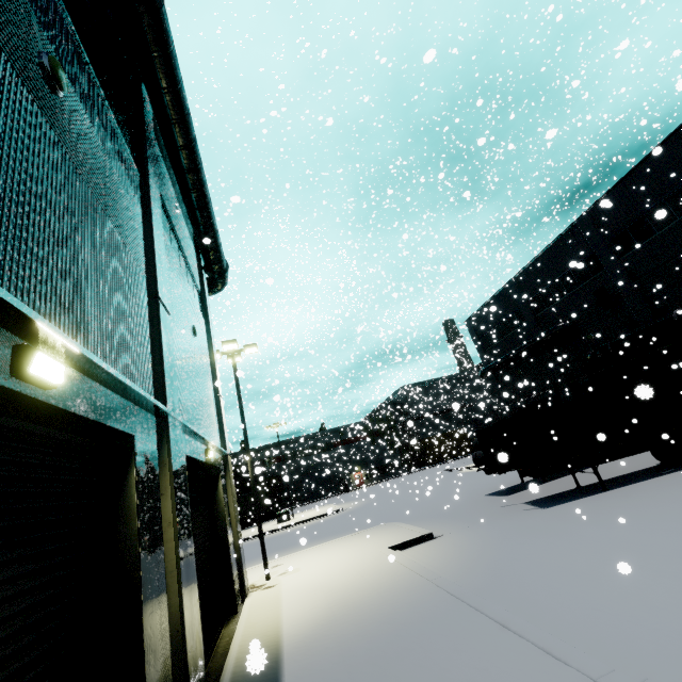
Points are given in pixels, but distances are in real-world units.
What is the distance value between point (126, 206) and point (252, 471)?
11.5 meters

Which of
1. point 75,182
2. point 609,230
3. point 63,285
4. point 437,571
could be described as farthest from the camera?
point 609,230

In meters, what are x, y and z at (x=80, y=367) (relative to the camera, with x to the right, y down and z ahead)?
(-2.86, 0.29, 3.75)

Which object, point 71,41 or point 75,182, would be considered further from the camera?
point 71,41

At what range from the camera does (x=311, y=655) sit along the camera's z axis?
6.64 meters

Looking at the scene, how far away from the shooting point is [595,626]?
5.61 metres

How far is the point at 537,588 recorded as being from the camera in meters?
7.37

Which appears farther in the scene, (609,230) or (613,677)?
(609,230)

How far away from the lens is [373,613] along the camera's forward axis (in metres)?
7.75

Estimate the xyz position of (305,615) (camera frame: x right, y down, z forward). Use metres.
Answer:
(-0.92, 7.05, 8.76)

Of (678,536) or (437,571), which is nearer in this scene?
(678,536)

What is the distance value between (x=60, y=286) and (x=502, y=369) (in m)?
36.2

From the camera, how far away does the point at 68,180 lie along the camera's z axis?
4480mm

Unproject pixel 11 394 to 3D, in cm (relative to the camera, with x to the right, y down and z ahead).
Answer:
(-276, 45, 285)

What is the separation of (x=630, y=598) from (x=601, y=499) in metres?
8.06

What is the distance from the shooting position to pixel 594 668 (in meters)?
4.30

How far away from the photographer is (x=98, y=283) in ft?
15.8

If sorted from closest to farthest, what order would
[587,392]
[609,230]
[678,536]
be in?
[678,536], [609,230], [587,392]

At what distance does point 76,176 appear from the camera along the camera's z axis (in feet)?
15.5

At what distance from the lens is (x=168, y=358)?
7105mm

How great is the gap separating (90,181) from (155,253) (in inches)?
97.0

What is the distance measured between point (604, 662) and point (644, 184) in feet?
81.5

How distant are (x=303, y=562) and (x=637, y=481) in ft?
46.6
